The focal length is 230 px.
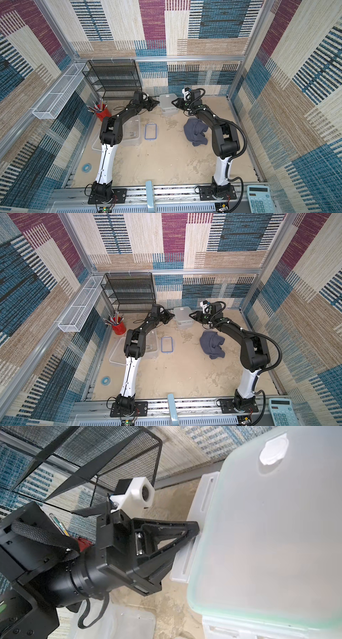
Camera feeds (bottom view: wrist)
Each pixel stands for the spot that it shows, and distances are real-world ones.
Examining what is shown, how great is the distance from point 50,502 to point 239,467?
2.034 feet

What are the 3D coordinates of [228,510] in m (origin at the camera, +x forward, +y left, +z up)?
(0.241, -0.062, 0.021)

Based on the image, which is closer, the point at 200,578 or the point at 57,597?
the point at 200,578

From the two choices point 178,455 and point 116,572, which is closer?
point 116,572

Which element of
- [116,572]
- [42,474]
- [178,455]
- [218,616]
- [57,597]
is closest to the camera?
[218,616]

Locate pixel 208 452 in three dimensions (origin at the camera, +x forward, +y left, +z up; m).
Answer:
(0.442, -0.073, 0.140)

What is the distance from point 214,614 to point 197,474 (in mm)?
335

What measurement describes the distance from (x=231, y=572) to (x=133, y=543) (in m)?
0.11

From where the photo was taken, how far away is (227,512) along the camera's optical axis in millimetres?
241

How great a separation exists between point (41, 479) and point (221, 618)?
684 millimetres

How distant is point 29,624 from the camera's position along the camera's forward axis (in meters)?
0.24

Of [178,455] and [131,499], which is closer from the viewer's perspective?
[131,499]

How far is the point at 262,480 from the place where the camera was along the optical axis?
221 mm

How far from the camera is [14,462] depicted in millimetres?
656

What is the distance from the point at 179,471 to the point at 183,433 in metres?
0.12

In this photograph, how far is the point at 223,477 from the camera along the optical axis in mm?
274

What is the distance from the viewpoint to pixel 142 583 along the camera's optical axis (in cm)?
25.7

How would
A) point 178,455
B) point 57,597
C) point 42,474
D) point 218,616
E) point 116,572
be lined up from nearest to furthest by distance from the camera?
point 218,616 → point 116,572 → point 57,597 → point 178,455 → point 42,474

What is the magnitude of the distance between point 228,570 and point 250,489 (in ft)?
0.26

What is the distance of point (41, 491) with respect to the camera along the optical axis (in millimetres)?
691

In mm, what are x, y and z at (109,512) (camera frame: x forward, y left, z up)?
(277, 72, 22)

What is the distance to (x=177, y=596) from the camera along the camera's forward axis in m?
0.39

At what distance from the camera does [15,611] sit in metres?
0.24
